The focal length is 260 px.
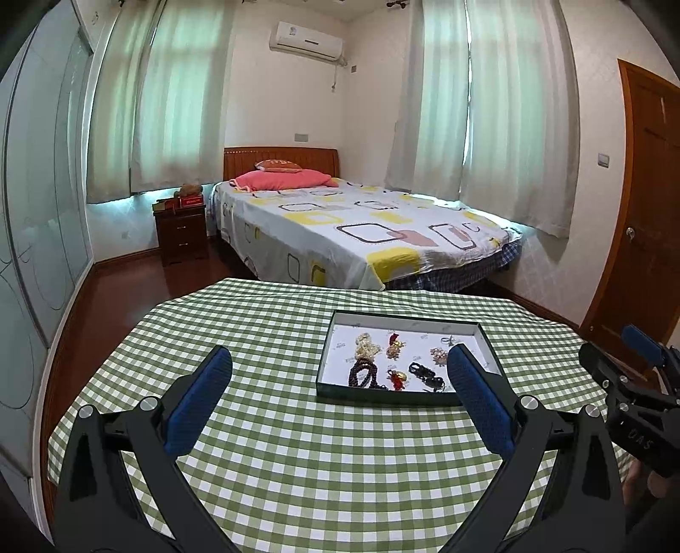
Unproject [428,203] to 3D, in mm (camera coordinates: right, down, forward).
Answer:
(677, -540, 1881)

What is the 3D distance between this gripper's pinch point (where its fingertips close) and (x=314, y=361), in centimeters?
35.0

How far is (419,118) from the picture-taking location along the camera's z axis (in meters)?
1.863

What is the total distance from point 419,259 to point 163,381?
2.630 ft

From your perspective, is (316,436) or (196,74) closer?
(316,436)

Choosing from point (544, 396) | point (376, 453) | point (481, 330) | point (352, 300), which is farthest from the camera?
point (352, 300)

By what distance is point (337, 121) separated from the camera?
110.19 inches

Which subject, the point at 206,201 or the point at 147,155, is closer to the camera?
the point at 147,155

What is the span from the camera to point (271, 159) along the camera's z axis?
2.470 metres

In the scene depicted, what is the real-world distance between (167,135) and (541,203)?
299.5cm

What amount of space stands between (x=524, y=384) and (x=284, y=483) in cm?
45.9

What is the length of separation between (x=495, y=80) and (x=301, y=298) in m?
2.014

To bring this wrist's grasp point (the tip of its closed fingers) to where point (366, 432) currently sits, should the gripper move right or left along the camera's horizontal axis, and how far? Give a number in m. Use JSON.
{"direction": "right", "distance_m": 0.038}

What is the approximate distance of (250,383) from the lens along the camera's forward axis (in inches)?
15.38

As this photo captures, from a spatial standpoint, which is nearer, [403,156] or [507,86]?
[507,86]

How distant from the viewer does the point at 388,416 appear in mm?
349

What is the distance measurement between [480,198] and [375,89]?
165.4 cm

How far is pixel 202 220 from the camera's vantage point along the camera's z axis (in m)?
1.960

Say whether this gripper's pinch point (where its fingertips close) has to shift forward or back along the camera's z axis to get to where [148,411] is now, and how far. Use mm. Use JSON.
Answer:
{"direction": "back", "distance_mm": 71}

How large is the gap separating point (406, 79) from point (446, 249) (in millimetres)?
1803

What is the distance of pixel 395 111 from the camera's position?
7.103 feet

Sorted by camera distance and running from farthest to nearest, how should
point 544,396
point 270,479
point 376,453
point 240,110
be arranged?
1. point 240,110
2. point 544,396
3. point 376,453
4. point 270,479

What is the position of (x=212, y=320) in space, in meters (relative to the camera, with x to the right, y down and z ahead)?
(-0.287, 0.103, 0.535)

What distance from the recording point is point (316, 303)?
63.4cm

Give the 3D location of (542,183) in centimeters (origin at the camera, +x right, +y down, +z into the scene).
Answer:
(131.8, -59.6, 125.6)

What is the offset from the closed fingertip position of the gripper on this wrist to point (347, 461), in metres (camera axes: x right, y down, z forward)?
(0.009, 0.210, 0.148)

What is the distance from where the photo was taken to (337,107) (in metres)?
2.703
